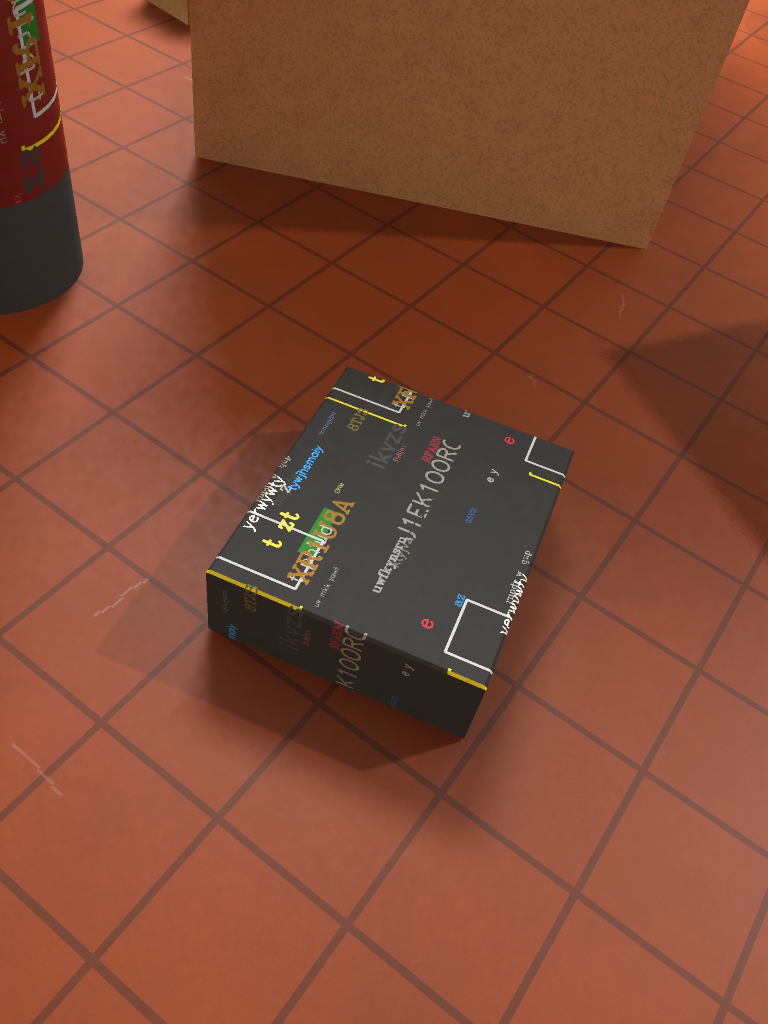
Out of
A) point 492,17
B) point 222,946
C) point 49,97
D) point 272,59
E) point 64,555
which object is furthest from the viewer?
point 272,59

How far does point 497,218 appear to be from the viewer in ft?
1.261

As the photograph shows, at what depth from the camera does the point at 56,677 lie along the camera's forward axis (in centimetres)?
22.4

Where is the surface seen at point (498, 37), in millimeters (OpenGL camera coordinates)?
(43, 176, -329)

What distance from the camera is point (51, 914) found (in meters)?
0.189

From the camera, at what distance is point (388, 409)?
26.1 cm

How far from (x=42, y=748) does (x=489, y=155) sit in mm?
283

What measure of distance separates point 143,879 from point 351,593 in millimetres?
79

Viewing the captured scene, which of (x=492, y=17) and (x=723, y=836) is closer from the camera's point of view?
(x=723, y=836)

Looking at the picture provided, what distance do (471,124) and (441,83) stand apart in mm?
20

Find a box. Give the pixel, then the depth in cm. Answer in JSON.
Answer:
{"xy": [391, 548], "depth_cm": 22.8}

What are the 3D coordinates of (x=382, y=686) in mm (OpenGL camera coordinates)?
(0, -44, -223)

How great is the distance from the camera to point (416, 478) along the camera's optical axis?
9.64 inches

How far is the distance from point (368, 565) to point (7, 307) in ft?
0.560

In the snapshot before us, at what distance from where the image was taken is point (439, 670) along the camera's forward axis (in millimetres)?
208

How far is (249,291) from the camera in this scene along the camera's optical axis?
0.331 m

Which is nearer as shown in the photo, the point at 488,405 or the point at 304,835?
the point at 304,835

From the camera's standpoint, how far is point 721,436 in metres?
0.314
